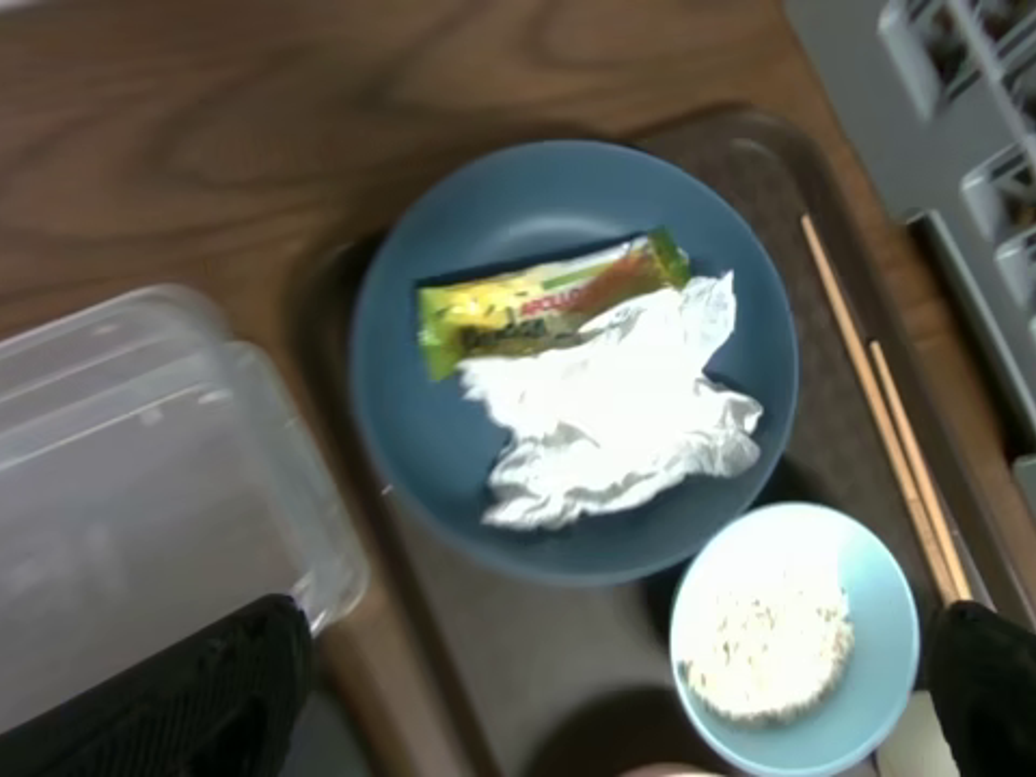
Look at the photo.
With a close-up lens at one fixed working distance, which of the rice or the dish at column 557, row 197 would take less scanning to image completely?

the rice

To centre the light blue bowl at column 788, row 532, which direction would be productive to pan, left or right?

right

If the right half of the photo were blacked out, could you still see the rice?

no

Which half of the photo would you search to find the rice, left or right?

right

